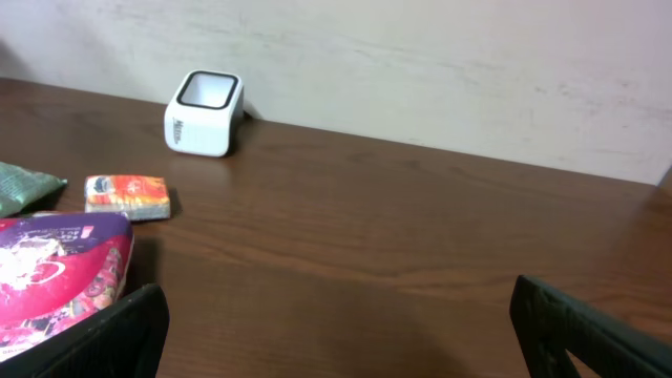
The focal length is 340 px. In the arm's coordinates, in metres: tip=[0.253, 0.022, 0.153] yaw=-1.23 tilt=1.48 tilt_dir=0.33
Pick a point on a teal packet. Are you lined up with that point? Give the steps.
Teal packet: pixel (26, 185)
Going straight down, the gripper lands: below the image
Gap right in the image: about -0.283 m
Gap up in the image: about 0.214 m
Image right, in the arm's axes = (cos(yaw), sin(yaw)) = (cos(-1.23), sin(-1.23)) = (0.334, -0.942)
Image up, in the arm's axes = (-sin(yaw), cos(yaw)) = (0.942, 0.334)
Move = gap right * image right + gap up * image up = -0.283 * (0.334, -0.942) + 0.214 * (0.942, 0.334) = (0.107, 0.338) m
Goal = tip + move = (0.253, 0.022) + (0.107, 0.338) = (0.360, 0.360) m
Distance to move = sqrt(0.107^2 + 0.338^2) = 0.355 m
Lined up (within 0.02 m)? 0.355 >= 0.02, so no
